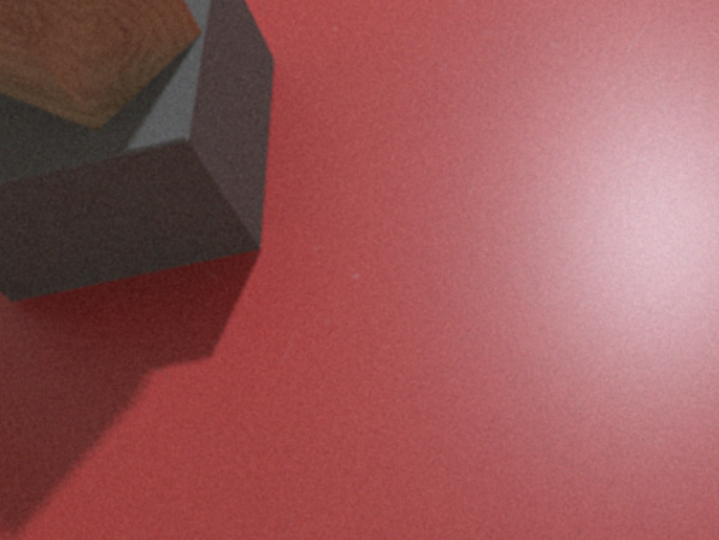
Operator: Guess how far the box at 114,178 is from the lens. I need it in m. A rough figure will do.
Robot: approximately 0.23 m
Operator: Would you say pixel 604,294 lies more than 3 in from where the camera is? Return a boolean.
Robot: true
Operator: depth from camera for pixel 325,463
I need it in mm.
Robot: approximately 200 mm
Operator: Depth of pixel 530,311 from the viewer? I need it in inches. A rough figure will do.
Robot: approximately 8 in
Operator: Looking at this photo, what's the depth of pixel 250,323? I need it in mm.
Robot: approximately 236 mm
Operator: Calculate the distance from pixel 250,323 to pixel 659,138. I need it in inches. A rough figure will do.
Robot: approximately 5 in
